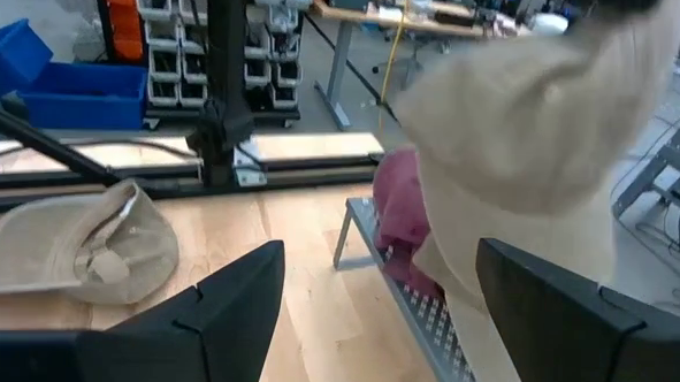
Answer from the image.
For the surface at <153, 53> versus the surface at <310, 46>, the deeper object is the surface at <310, 46>.
The surface at <221, 89> is at a depth of 0.535 m.
Relative to the camera, the surface at <387, 200> sits at a depth of 0.483 m.
The surface at <428, 331> sits 0.371 m from the camera.
The estimated depth of the surface at <388, 208> from the camera is 0.429 m.
The range from the camera to the surface at <340, 16> is 2.110 m.
